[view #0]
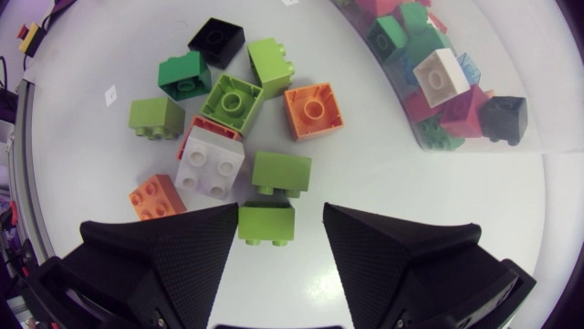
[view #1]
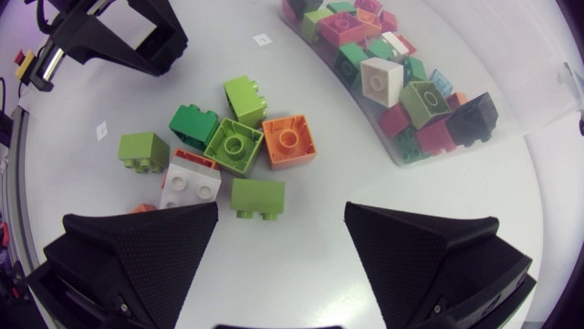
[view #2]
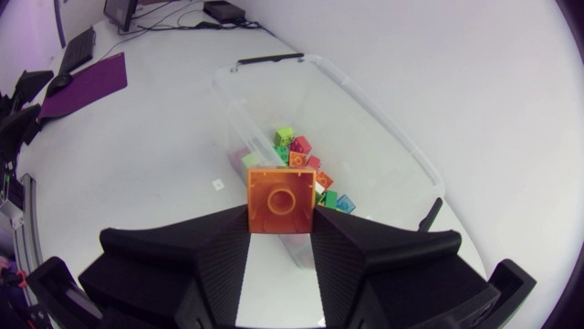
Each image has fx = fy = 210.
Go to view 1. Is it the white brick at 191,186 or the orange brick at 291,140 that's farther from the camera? The orange brick
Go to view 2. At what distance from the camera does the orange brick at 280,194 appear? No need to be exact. 9 cm
